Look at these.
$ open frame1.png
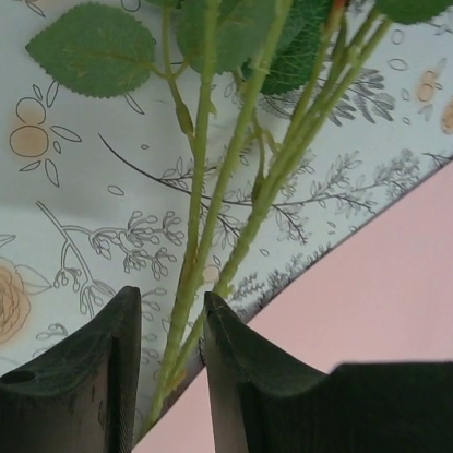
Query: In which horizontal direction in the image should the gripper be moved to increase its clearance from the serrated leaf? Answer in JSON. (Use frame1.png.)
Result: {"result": "right"}
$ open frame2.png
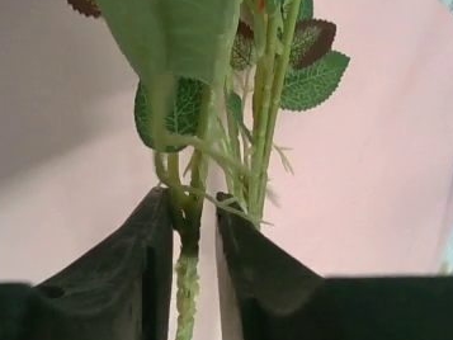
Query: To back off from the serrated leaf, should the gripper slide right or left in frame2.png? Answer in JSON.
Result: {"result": "left"}
